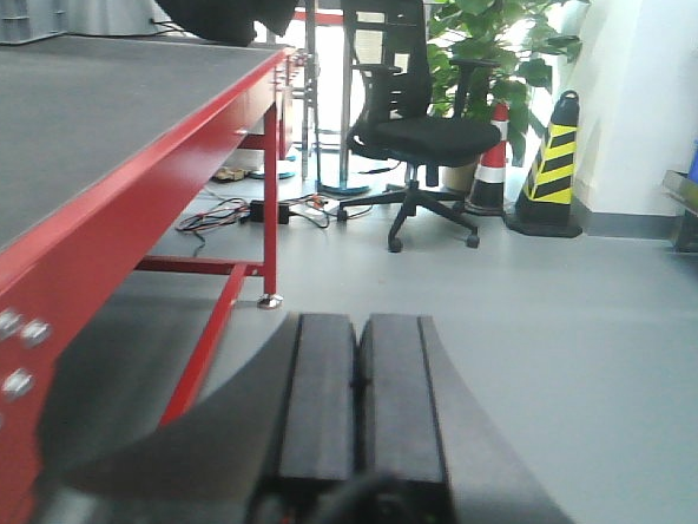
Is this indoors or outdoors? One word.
Indoors
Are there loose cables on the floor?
Yes, there are some.
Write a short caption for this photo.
A gripper's view across a grey floor, with a red-framed table on the left and a black office chair behind.
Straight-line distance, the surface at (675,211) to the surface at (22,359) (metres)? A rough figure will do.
Taking depth into account, the surface at (675,211) and the surface at (22,359) are 2.8 meters apart.
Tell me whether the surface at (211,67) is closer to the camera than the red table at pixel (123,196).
no
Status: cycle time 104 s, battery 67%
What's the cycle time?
104 s
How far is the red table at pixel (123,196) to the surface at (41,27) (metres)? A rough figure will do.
From the red table at pixel (123,196) to the surface at (41,27) it is 1.5 meters.
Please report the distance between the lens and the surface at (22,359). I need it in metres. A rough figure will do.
The surface at (22,359) is at a depth of 0.4 meters.
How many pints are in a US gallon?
There are 8 pints in a US gallon.
